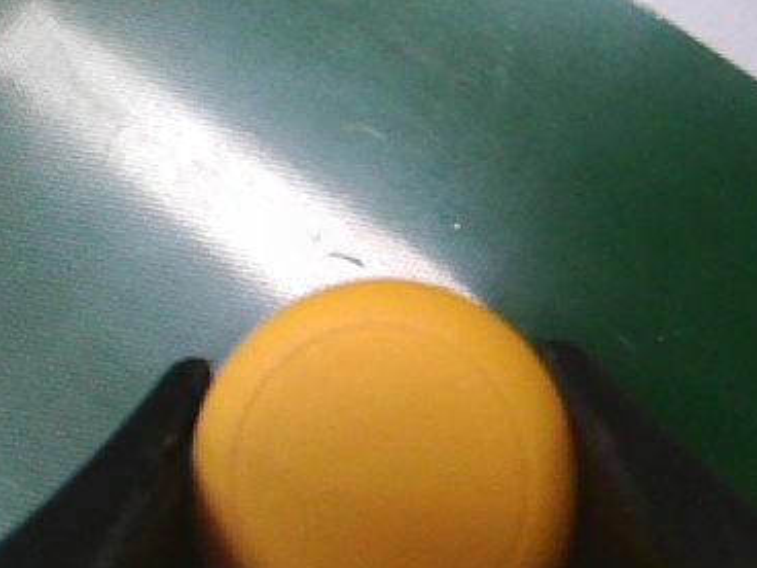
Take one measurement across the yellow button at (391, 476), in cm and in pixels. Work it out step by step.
Real size ≈ 3.5 cm
Endpoints: (196, 476), (574, 476)
Apparent size = 574 − 196 = 378 px
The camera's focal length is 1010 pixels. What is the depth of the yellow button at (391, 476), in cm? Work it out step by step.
Depth = focal length × real size ÷ apparent size = 1010 × 3.5 ÷ 378 = 9.4 cm
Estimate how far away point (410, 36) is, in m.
0.184
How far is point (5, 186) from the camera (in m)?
0.182
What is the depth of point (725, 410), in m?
0.168
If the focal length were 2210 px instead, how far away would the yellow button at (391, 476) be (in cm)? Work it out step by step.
Depth = focal length × real size ÷ apparent size = 2210 × 3.5 ÷ 378 = 20.5 cm
